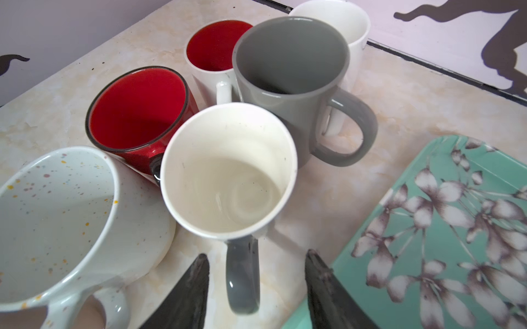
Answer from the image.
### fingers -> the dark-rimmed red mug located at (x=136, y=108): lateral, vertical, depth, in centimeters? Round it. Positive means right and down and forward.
[-13, -4, 13]

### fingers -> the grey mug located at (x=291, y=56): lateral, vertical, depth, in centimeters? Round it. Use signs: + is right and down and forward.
[3, -9, 11]

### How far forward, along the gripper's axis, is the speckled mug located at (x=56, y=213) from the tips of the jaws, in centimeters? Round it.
5

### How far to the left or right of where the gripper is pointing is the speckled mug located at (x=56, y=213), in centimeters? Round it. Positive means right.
-15

